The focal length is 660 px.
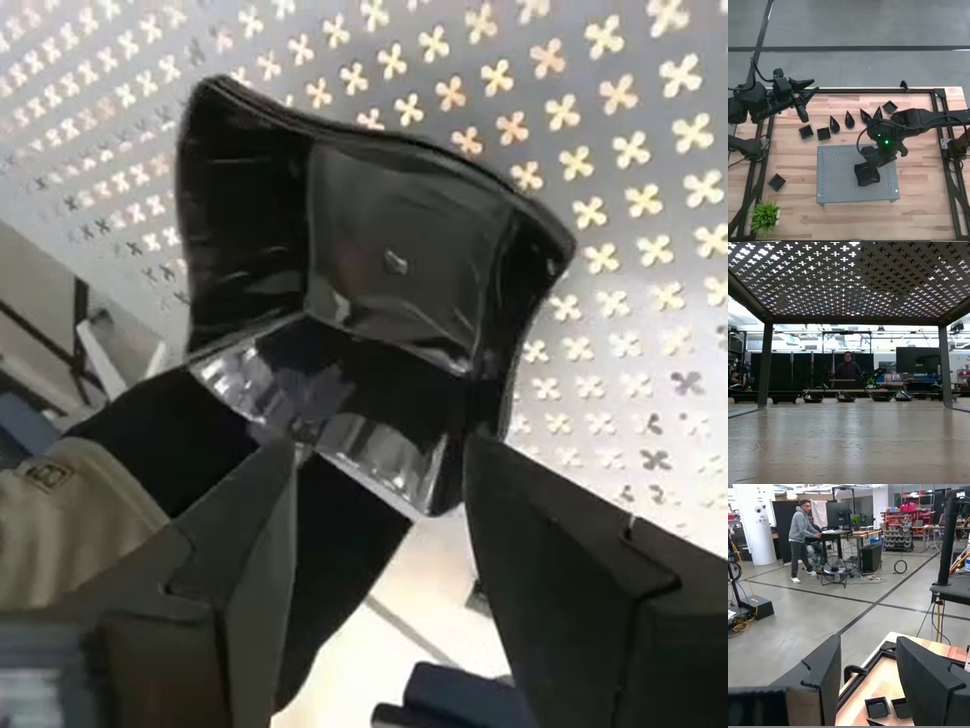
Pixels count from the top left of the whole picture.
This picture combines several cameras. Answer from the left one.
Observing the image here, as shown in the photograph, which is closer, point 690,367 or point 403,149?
point 403,149

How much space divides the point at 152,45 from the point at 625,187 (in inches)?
5.22

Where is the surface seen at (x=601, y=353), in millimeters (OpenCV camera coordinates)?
(58, -3, 163)

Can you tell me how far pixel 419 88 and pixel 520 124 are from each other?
2.5 centimetres

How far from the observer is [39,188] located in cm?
24.1

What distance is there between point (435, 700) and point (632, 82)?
134.9cm

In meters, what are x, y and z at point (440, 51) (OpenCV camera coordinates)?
(0.016, -0.068, 0.144)

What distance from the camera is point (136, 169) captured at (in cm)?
21.1

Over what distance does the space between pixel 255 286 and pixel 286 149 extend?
39 millimetres

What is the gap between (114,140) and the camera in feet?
0.686

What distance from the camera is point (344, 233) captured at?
175 mm

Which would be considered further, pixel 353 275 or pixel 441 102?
pixel 353 275

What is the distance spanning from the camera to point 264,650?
0.078m

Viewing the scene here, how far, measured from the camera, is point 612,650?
6.6cm

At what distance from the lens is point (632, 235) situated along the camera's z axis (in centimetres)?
14.4

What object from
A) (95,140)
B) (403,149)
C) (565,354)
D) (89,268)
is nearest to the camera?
(403,149)

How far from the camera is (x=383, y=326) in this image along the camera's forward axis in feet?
0.609
